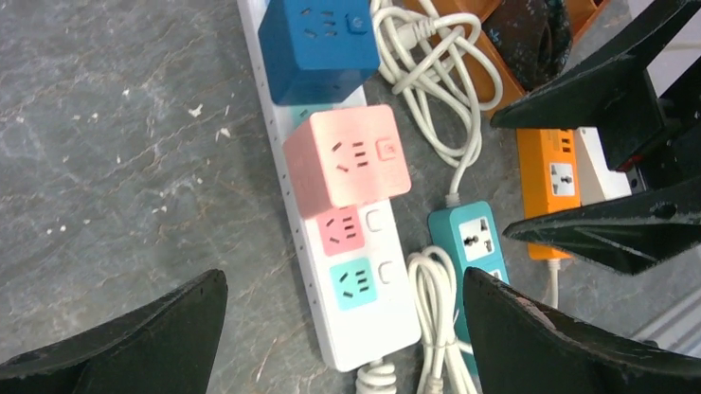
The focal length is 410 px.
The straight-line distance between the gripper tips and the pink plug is 118 mm.
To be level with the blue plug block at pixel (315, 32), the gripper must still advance 168 mm.
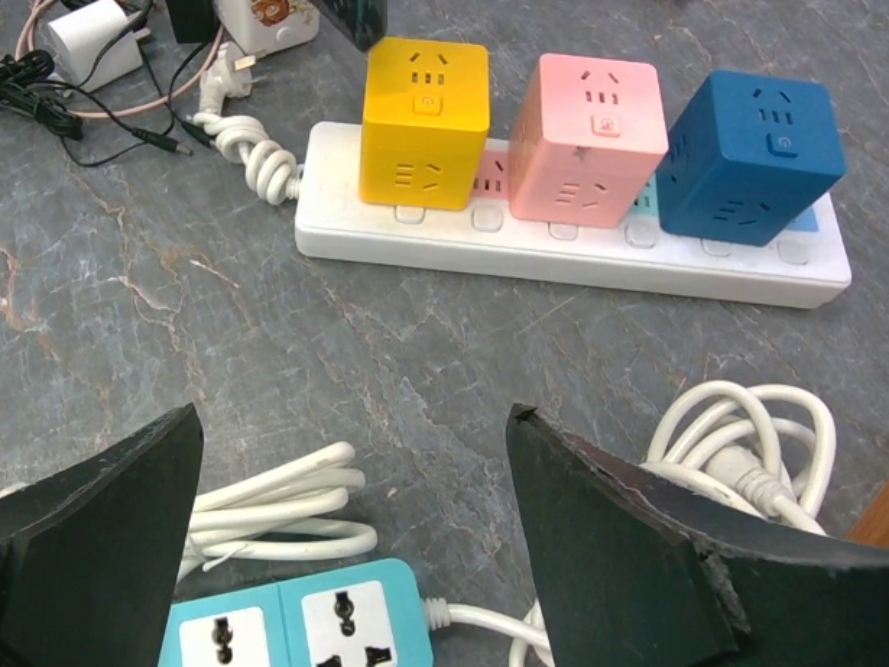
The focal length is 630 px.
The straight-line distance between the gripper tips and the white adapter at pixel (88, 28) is 348 mm.
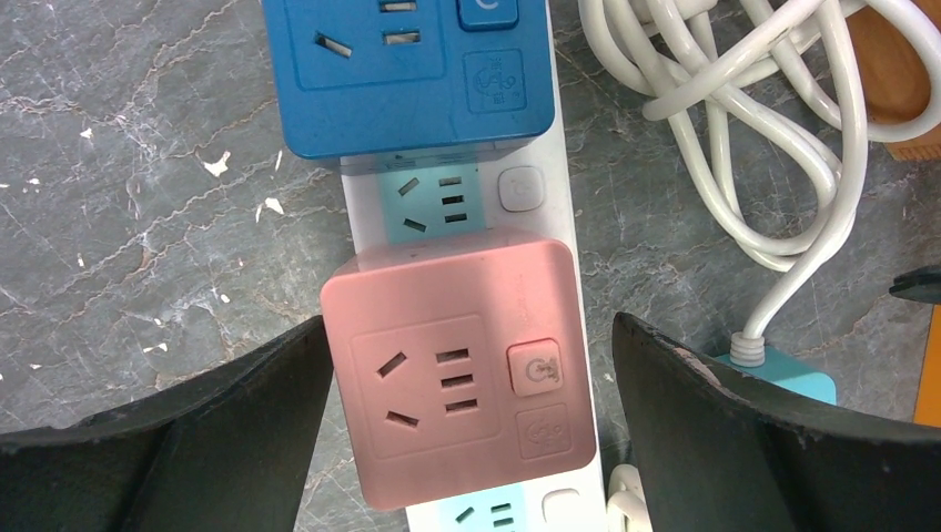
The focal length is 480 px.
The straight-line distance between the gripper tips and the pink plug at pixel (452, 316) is 40 mm.
